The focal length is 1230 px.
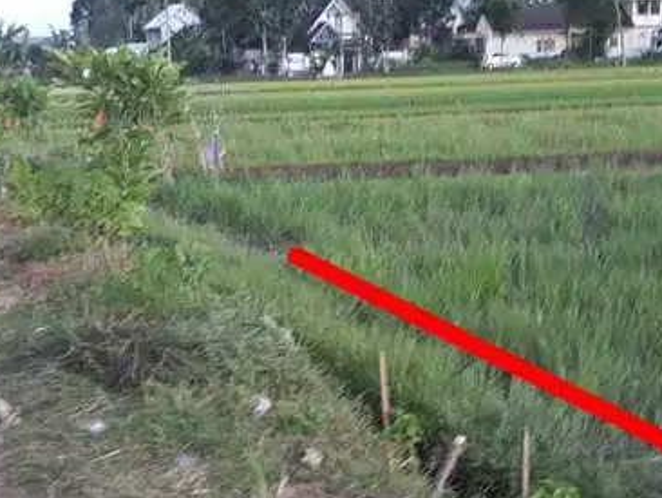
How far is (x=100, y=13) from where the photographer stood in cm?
6159

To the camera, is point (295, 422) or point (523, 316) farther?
point (523, 316)

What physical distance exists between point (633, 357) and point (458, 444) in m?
2.66

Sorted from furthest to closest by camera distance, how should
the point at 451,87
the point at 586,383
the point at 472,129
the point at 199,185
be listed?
the point at 451,87 → the point at 472,129 → the point at 199,185 → the point at 586,383

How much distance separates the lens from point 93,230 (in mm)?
8778

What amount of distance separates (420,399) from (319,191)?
22.5 feet

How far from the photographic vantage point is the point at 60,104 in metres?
29.8

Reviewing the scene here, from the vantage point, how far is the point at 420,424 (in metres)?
5.91

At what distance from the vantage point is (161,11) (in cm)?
4578

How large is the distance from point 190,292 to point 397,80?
36194mm

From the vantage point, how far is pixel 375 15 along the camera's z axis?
191 feet

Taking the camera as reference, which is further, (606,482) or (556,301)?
(556,301)

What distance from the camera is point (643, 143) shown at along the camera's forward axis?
684 inches

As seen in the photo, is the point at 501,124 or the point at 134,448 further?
the point at 501,124

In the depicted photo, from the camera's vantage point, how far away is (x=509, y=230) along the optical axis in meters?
10.4

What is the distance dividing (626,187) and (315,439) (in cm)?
818

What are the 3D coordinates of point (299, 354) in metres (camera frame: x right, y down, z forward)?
(-0.16, 0.54, 6.27)

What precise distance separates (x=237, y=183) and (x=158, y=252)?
700 centimetres

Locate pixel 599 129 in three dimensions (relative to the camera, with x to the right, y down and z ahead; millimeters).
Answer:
(4030, -1780, 18691)

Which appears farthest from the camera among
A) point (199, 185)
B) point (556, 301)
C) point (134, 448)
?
point (199, 185)

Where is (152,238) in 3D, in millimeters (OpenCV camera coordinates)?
(-1492, -88, 10298)

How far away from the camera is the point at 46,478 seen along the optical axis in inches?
181

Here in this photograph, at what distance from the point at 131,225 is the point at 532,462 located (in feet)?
13.1
